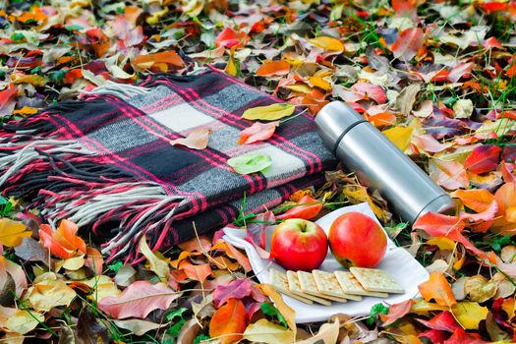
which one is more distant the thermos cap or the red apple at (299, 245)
the thermos cap

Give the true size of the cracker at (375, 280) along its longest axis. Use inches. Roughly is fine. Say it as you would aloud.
three inches

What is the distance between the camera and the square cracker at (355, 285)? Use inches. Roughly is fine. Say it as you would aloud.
forty-six inches

